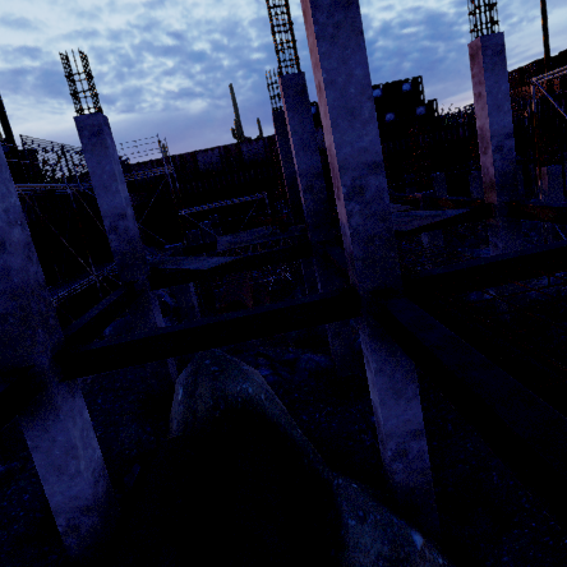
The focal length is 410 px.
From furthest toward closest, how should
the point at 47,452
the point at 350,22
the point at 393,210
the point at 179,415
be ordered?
the point at 393,210, the point at 179,415, the point at 47,452, the point at 350,22

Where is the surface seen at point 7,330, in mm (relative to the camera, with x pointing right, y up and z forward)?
(-3686, -605, 5506)

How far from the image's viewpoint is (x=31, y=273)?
223 inches

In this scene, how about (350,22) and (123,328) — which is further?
(123,328)

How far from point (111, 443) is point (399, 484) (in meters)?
6.75

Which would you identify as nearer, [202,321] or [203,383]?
[202,321]

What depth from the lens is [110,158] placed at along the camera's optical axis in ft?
31.9

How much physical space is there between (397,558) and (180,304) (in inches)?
460

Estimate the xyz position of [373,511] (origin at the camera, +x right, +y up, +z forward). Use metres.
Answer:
(1.37, -3.45, 6.45)

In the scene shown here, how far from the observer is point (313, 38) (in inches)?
198

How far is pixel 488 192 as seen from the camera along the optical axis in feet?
35.8

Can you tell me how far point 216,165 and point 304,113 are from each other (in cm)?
2753

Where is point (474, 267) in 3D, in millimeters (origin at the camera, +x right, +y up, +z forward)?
(2819, 251, 6028)

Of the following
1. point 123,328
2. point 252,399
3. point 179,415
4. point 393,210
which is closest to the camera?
point 252,399

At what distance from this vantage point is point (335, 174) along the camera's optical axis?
5.59m

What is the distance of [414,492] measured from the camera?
654 centimetres

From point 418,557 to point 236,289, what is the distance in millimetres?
12367

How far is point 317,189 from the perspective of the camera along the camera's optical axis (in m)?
10.2

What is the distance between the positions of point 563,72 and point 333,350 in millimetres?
9919

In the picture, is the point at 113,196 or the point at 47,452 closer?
the point at 47,452

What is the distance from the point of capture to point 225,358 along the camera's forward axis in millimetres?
8280

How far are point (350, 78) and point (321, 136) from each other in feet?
107

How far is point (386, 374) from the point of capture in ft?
19.8
